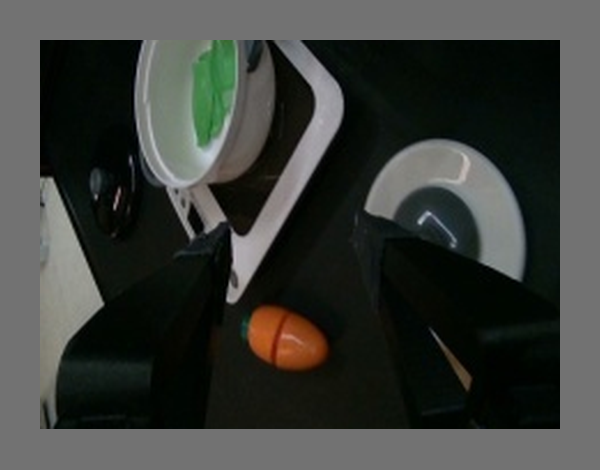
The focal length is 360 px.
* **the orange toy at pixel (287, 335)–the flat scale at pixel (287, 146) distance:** 0.108 m.
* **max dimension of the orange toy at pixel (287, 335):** 0.067 m.
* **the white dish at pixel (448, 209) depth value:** 0.230 m.
